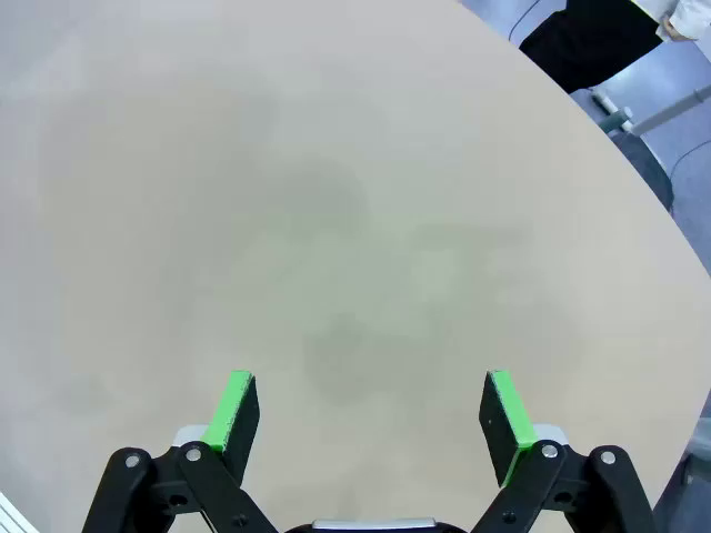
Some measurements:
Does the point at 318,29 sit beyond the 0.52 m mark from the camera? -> No
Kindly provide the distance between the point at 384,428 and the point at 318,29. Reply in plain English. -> It comes to 0.308 m.
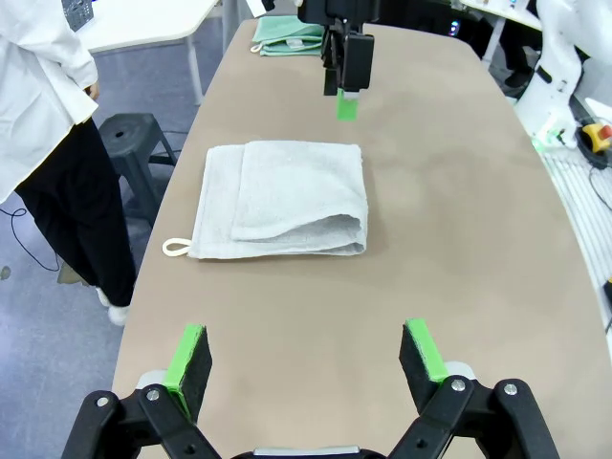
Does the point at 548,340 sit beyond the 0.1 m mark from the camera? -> Yes
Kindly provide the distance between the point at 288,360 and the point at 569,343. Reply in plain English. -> It comes to 0.341 m.
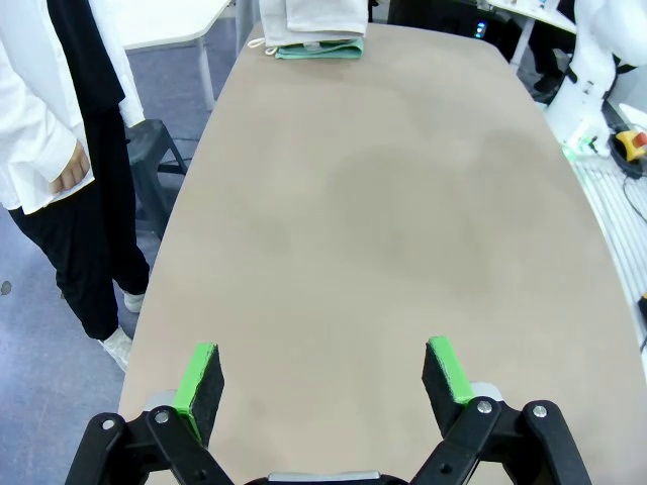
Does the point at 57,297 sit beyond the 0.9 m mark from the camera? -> Yes
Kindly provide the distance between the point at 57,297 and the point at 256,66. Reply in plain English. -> It comes to 1.327 m.
